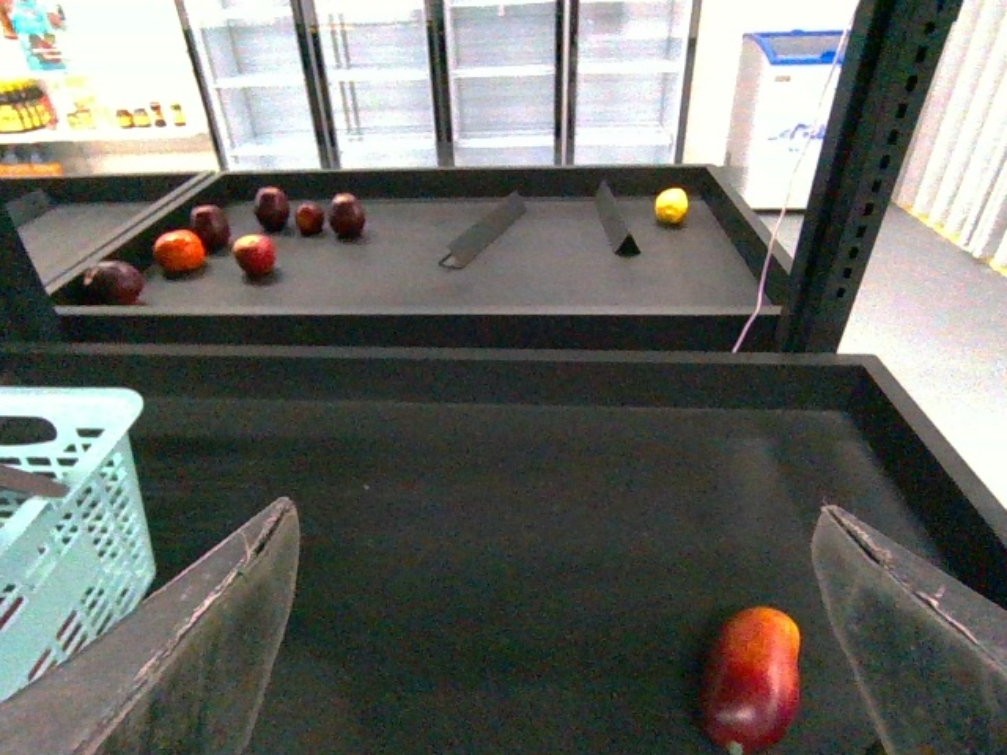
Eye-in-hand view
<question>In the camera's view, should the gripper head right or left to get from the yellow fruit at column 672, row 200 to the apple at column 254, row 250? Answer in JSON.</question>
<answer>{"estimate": "left"}</answer>
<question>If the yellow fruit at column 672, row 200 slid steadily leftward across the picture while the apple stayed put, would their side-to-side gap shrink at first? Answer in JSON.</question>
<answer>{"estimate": "yes"}</answer>
